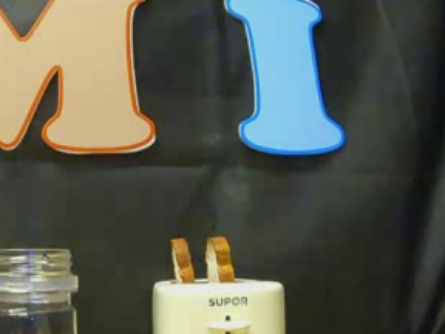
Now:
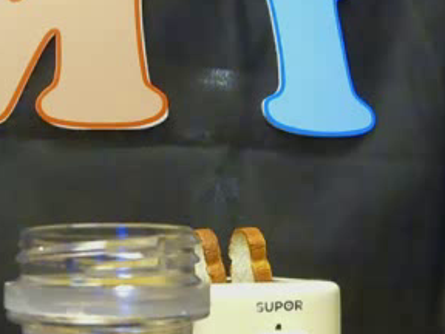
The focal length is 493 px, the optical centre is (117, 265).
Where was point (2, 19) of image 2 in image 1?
[12, 57]
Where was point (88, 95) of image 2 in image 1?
[87, 123]
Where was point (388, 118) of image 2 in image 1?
[358, 135]
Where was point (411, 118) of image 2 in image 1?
[381, 133]
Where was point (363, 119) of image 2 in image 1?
[333, 138]
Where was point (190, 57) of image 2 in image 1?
[176, 84]
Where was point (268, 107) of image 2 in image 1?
[244, 130]
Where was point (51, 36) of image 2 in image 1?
[54, 72]
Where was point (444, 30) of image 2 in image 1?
[418, 49]
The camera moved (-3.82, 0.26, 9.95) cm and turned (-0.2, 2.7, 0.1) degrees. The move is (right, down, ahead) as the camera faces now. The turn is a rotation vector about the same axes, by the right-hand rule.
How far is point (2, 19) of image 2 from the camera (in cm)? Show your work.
In image 1: (12, 57)
Lens distortion: too large to triangulate
Estimated depth ≈ 51.8 cm
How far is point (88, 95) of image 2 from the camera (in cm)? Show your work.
In image 1: (87, 123)
Lens distortion: too large to triangulate
Estimated depth ≈ 53.8 cm
